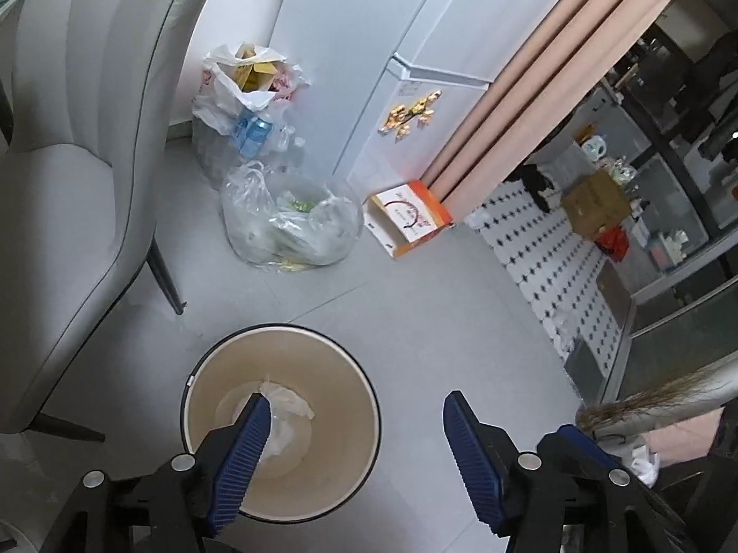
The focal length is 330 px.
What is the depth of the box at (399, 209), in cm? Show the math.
Actual size ≈ 21.6 cm
Endpoints: (385, 191), (425, 242)
Apparent size = √((425 − 385)² + (242 − 191)²) = 65 px
Distance from the camera = focal length × actual size ÷ apparent size = 330 × 21.6 ÷ 65 = 109.7 cm
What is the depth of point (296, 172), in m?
0.903
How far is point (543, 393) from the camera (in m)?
1.138
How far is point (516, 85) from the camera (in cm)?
73.2
